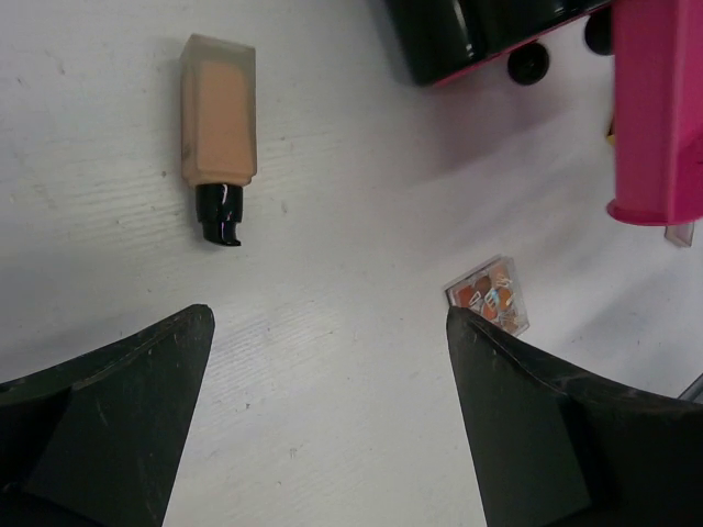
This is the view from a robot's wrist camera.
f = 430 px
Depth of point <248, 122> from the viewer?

217 mm

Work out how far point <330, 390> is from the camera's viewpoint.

281 mm

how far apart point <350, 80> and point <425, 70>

49 mm

